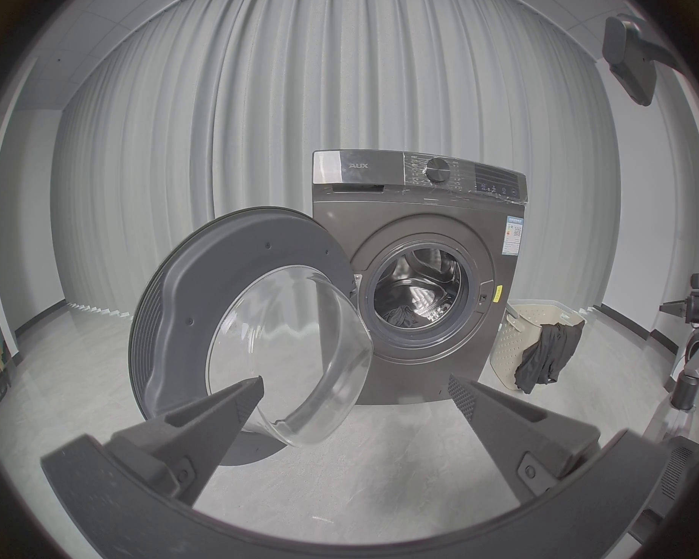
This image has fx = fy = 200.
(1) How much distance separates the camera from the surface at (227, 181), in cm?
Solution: around 87.2 cm
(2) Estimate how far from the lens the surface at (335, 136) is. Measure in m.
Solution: around 0.851 m
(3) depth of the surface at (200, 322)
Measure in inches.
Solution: around 7.0 in
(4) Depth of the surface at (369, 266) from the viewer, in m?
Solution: around 0.509 m
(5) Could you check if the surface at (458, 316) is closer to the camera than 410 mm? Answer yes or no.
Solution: no
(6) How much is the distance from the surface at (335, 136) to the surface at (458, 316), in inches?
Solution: around 38.2 in
